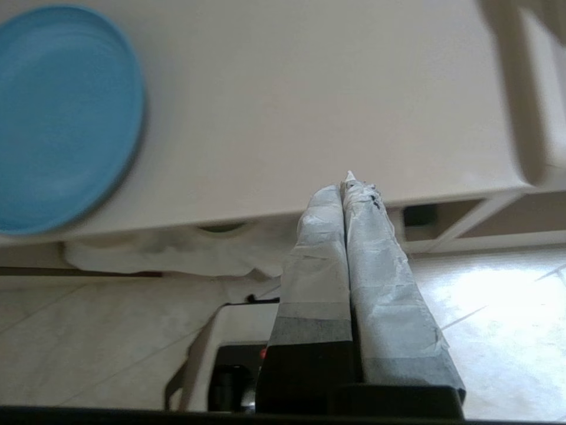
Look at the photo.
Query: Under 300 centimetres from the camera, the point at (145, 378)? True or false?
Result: True.
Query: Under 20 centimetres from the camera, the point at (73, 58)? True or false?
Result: False.
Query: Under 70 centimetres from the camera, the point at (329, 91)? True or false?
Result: True.
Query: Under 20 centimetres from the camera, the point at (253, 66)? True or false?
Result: False.
